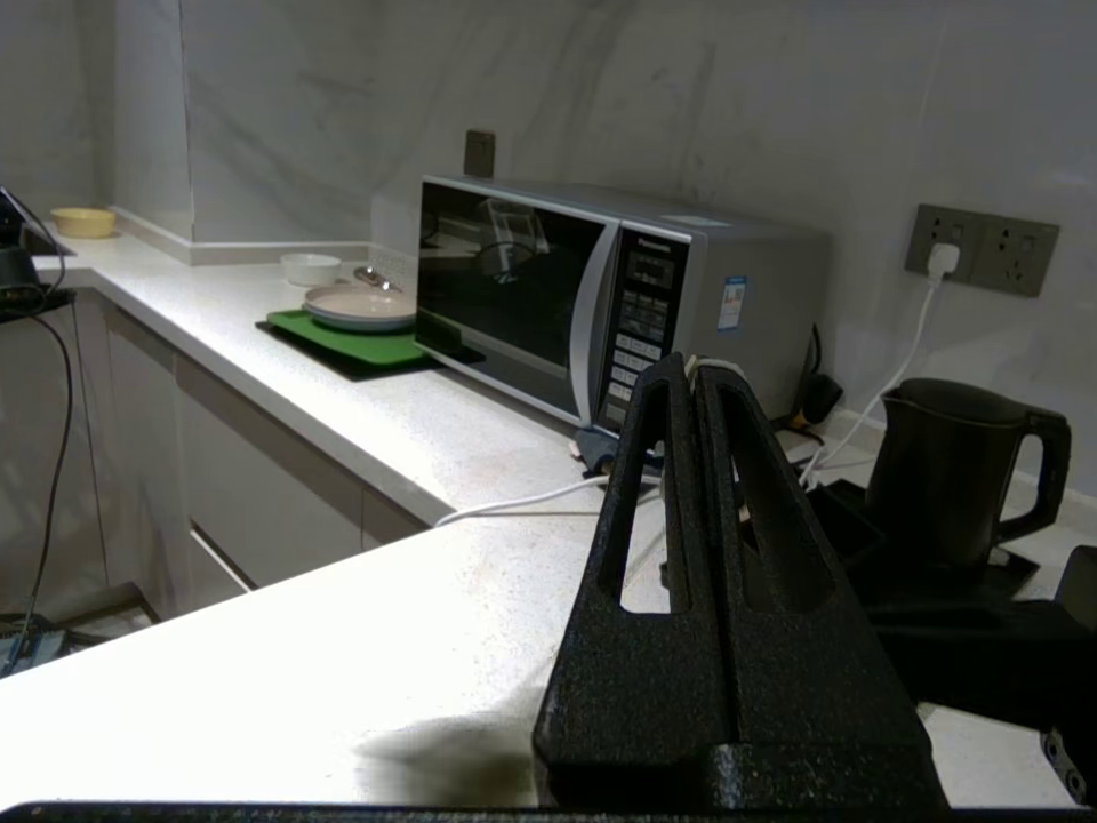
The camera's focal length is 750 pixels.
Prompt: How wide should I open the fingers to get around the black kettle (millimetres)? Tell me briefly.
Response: About 182 millimetres, judging by the image.

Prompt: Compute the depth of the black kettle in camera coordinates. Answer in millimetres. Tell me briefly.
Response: 695 millimetres, roughly.

